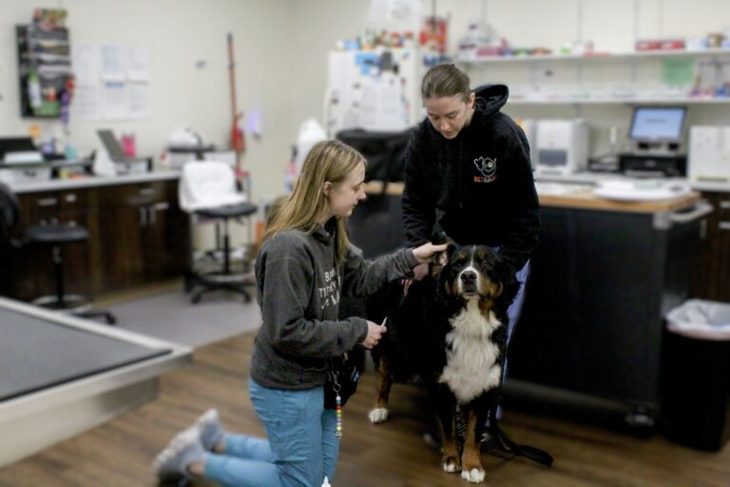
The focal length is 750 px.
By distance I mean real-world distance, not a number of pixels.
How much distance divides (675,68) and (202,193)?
3.89m

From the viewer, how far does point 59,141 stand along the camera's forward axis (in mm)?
5930

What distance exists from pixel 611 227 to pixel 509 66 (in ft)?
12.8

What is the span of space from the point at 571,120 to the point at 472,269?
5.67m

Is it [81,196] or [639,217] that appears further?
[81,196]

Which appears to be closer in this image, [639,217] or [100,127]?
[639,217]

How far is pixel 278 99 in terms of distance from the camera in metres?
8.06

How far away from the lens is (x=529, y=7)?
21.6 ft

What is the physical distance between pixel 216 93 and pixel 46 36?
75.8 inches

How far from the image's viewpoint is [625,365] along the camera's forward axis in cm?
327

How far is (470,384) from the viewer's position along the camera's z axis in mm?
867

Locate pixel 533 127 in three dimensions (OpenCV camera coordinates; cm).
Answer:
(129, -88, 569)

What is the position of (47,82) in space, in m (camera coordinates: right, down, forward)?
(-2.45, -1.24, 5.75)

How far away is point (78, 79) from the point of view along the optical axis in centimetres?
604

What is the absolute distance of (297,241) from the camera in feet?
3.05

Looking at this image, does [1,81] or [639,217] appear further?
[1,81]

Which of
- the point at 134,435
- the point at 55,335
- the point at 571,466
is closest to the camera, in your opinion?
the point at 571,466

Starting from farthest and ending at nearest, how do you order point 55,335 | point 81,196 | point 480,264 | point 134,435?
1. point 81,196
2. point 134,435
3. point 55,335
4. point 480,264

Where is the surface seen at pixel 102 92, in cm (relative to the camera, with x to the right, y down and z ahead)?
(-220, -126, 625)

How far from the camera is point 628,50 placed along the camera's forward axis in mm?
6055

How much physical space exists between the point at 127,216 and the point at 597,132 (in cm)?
392

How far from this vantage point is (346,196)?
888 mm

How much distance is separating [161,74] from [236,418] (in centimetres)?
407
